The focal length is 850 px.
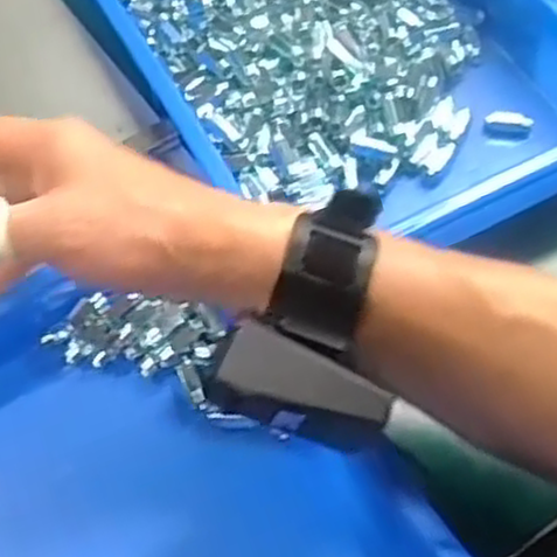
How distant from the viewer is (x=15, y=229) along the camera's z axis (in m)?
0.335

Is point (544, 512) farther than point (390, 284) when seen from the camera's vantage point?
Yes

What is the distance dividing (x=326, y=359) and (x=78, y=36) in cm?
32.0

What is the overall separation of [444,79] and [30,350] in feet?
0.972

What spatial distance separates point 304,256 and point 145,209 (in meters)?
0.066

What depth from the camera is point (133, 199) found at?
33.9 cm

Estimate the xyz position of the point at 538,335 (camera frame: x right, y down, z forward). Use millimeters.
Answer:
(97, 20, 335)

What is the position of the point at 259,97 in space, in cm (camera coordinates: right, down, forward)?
(-1.2, -11.0, 51.0)

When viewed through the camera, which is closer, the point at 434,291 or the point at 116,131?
the point at 434,291

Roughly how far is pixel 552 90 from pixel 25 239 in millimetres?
351

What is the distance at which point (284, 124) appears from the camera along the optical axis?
0.511 meters

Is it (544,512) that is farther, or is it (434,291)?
(544,512)

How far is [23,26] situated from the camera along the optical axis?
0.558 m

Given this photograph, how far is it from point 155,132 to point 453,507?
0.255 metres

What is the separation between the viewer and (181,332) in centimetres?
44.9

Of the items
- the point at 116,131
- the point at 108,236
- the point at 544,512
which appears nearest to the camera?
the point at 108,236

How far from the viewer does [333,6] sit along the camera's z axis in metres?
0.531

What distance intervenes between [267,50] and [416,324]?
23.4cm

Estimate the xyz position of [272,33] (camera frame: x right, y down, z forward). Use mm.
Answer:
(-4, -152, 515)

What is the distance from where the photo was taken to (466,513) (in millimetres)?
436

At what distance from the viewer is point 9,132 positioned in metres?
0.361

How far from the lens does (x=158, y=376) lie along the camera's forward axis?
453 mm

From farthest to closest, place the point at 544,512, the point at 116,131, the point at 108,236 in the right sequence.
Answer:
the point at 116,131
the point at 544,512
the point at 108,236
